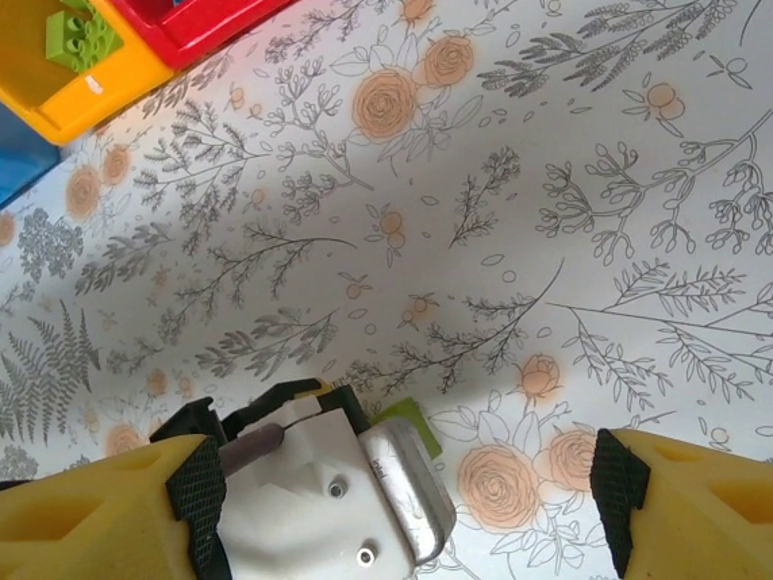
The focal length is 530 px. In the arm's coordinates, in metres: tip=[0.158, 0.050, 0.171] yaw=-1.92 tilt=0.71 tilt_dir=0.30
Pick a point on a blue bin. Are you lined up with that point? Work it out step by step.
Blue bin: at (7, 154)
Going straight down, the gripper lands at: (567, 365)
Gap right in the image ≈ -0.359 m
Gap up in the image ≈ 0.139 m
Image right, in the arm's axes = (cos(yaw), sin(yaw)) = (cos(-1.92), sin(-1.92)) = (-0.342, -0.940)
Image up, in the arm's axes = (-sin(yaw), cos(yaw)) = (0.940, -0.342)
Move = gap right × image right + gap up × image up = -0.359 × (-0.342, -0.940) + 0.139 × (0.940, -0.342) = (0.253, 0.290) m
Goal = tip + move = (0.158, 0.050) + (0.253, 0.290) = (0.411, 0.340) m
Distance to move = √(0.253² + 0.290²) = 0.385 m
Lined up (within 0.02 m)? 0.385 ≥ 0.02, so no
